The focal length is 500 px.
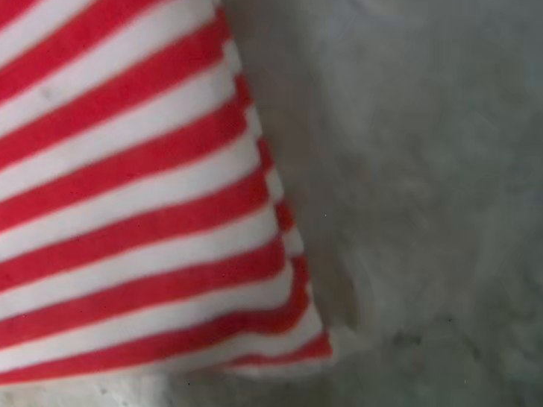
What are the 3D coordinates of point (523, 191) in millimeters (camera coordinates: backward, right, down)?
(-72, 32, -2)

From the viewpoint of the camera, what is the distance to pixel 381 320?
84 millimetres

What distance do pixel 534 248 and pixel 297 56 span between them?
0.129ft

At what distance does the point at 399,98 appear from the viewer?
0.072 meters

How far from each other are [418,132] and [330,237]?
0.065ft

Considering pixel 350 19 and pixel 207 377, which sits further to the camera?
pixel 207 377

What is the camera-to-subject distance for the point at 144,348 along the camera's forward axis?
8.9cm

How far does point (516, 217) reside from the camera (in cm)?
7.3

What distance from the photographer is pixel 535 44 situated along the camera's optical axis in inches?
2.59

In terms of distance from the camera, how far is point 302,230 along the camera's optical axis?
3.23 inches

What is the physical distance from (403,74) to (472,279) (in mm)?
29

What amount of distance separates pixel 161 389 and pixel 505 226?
0.223 feet

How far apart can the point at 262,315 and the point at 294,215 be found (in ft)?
0.052

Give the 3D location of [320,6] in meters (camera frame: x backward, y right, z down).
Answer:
(-0.070, 0.006, -0.025)

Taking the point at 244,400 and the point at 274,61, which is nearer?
the point at 274,61

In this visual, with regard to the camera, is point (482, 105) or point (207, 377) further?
point (207, 377)

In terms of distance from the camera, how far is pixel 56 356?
0.096 m

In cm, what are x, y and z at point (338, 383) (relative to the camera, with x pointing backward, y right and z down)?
(-9.0, 1.0, 2.8)

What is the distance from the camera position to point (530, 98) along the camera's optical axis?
0.223 ft

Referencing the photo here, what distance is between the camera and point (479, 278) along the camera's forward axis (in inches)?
3.05
